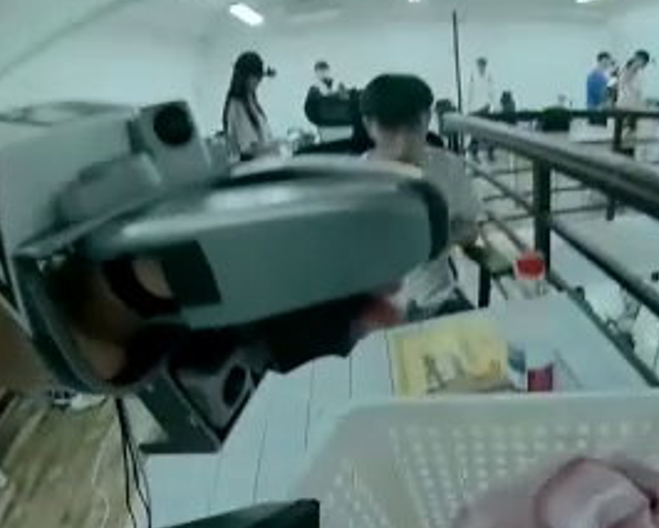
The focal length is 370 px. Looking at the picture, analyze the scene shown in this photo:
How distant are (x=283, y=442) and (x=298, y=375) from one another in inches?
5.67

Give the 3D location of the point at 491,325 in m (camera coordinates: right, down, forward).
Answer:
(0.257, 0.098, 0.563)

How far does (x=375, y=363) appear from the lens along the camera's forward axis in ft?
2.039

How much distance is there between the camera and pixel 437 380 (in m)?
0.501

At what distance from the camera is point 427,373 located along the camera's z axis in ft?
1.701

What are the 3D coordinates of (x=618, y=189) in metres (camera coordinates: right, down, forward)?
(0.492, -0.160, 0.532)

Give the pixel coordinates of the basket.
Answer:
(365, 524)

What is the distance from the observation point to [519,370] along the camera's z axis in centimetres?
39.4

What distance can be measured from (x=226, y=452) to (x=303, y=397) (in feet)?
0.468

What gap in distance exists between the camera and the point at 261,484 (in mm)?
477

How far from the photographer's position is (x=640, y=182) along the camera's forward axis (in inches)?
18.58

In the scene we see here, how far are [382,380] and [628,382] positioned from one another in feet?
1.274

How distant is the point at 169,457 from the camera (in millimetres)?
581

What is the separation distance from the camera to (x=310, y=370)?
662 millimetres
